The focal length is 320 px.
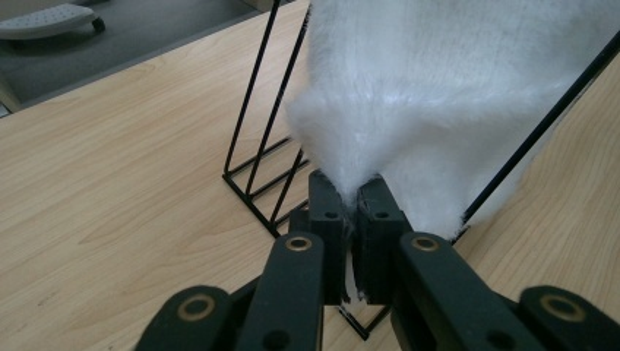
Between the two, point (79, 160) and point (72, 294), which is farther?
point (79, 160)

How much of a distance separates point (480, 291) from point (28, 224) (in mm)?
297

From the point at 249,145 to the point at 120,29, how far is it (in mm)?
1594

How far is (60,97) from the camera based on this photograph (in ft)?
1.047

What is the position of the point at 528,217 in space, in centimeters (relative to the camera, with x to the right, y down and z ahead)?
(16.8, 3.2, 24.3)

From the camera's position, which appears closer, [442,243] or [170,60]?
[442,243]

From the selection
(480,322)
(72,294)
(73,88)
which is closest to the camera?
(480,322)

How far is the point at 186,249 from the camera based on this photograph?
223mm

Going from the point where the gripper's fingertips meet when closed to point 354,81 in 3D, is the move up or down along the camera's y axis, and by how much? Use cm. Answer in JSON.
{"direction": "up", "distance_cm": 3.7}

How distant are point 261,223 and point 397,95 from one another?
16.1 cm

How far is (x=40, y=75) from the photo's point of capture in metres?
1.264

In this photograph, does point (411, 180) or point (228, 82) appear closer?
point (411, 180)

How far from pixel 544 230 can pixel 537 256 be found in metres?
0.026

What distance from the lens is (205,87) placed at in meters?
0.334

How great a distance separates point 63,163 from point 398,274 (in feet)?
0.992

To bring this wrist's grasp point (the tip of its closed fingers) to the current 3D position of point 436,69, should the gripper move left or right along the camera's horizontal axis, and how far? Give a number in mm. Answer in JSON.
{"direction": "right", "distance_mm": 35}

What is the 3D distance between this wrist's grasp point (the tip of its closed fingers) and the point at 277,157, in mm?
168

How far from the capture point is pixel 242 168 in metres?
0.265

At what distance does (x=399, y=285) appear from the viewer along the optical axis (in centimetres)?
7.5

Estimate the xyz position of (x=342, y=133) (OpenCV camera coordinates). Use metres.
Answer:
(0.010, -0.013, 0.099)

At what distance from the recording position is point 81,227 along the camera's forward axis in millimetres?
232

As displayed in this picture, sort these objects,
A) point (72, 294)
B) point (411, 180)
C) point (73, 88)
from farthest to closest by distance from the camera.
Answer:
point (73, 88), point (72, 294), point (411, 180)

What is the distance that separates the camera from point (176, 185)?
0.839ft

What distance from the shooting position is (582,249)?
227 millimetres

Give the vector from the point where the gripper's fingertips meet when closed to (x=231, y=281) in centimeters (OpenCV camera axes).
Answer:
(-6.2, 6.3, 9.6)

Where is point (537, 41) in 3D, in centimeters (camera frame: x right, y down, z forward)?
(7.8, -4.6, 10.9)

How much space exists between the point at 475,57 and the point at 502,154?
4.1cm
